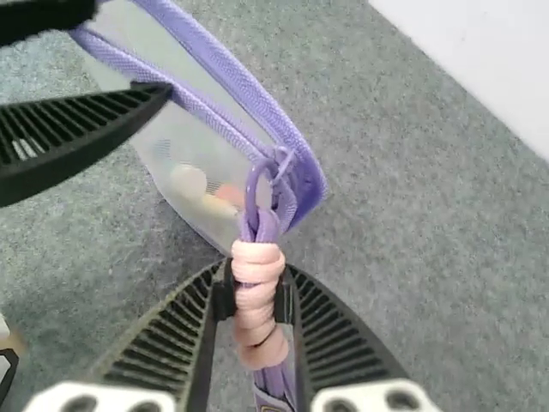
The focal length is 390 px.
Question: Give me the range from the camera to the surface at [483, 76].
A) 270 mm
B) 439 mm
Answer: B)

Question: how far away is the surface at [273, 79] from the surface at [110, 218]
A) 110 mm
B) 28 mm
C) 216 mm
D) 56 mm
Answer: C)

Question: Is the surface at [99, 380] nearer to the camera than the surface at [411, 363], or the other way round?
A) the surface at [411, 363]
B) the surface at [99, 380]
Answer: B)

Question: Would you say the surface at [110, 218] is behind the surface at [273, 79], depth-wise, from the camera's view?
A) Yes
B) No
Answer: B)

